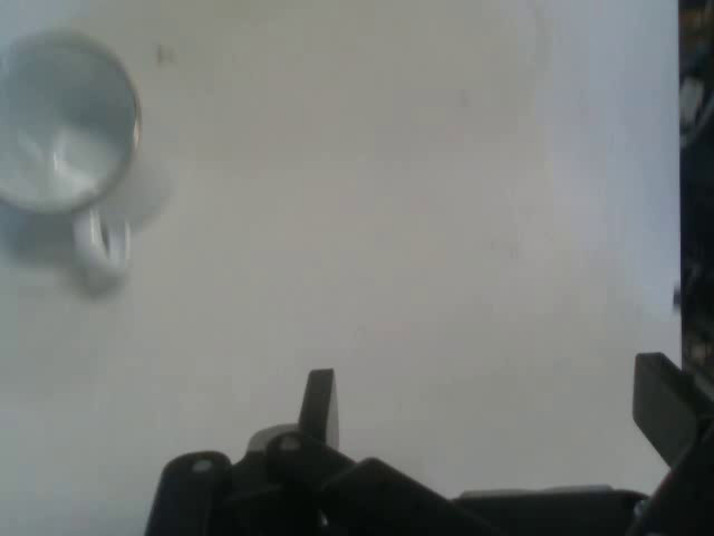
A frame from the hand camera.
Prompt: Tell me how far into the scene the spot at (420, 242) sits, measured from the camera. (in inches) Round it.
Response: 16 in

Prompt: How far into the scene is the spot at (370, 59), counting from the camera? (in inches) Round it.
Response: 16 in

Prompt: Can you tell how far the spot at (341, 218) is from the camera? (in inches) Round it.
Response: 16 in

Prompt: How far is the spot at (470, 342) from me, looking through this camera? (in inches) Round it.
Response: 16 in

